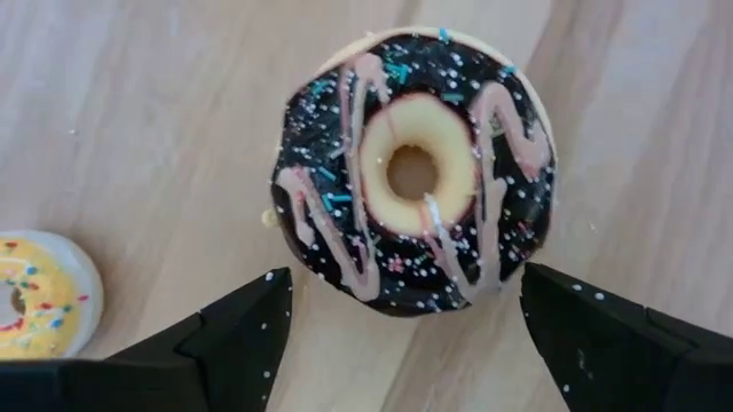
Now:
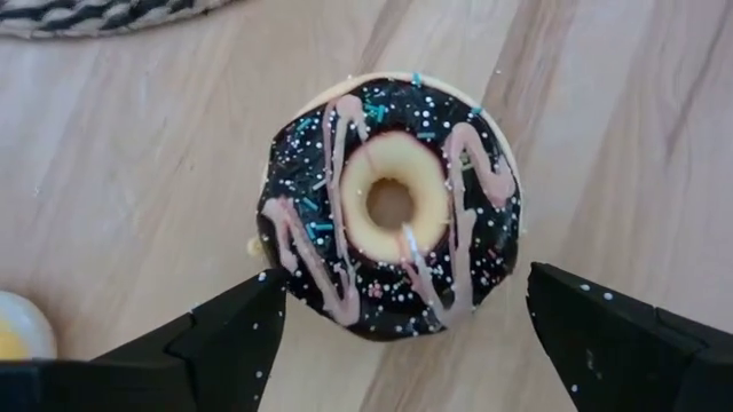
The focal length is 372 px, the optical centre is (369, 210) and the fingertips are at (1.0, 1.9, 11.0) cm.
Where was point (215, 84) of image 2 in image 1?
[250, 17]
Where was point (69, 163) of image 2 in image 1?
[103, 101]
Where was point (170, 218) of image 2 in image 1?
[207, 161]
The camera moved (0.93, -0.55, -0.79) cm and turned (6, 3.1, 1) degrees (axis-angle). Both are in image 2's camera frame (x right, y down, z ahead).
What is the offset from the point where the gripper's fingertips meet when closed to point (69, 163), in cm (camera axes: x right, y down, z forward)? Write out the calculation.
In image 1: (103, 101)
Lens distortion: small
Without the rotation = (103, 101) rotated by (-6, -3.1, -1) degrees = (77, 143)
Parallax in y = 143 - 163 = -20 px
Pixels from centre = 143 - 210 = -67 px
Depth = (focal length * move down - pixels from centre * move ahead) / parallax = (372 * (-0.55) - (-67) * (-0.79)) / (-20) = (-204.6 - 52.93) / (-20) = -257.53 / (-20) = 12.9 cm
Right of the camera ~ -10.6 cm
Down from the camera ~ -1.7 cm
Offset = (right, down, depth) - fingertips = (-10.6, -1.7, 12.9) - (1.0, 1.9, 11.0) = (-11.6, -3.6, 1.9) cm
Would the fingertips close on that exact spot? no
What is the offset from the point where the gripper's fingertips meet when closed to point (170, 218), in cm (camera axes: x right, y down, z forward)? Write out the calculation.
In image 1: (207, 161)
Lens distortion: small
Without the rotation = (207, 161) rotated by (-6, -3.1, -1) degrees = (183, 203)
Parallax in y = 203 - 218 = -15 px
Pixels from centre = 203 - 210 = -7 px
Depth = (focal length * move down - pixels from centre * move ahead) / parallax = (372 * (-0.55) - (-7) * (-0.79)) / (-15) = (-204.6 - 5.53) / (-15) = -210.13 / (-15) = 14.0 cm
Right of the camera = (x - centre x) * depth / focal length = (170 - 369) * 14.0 / 372 = -7.5 cm
Down from the camera = (y - centre y) * depth / focal length = (218 - 210) * 14.0 / 372 = 0.3 cm
Offset = (right, down, depth) - fingertips = (-7.5, 0.3, 14.0) - (1.0, 1.9, 11.0) = (-8.5, -1.6, 3.0) cm
Would the fingertips close on that exact spot? no
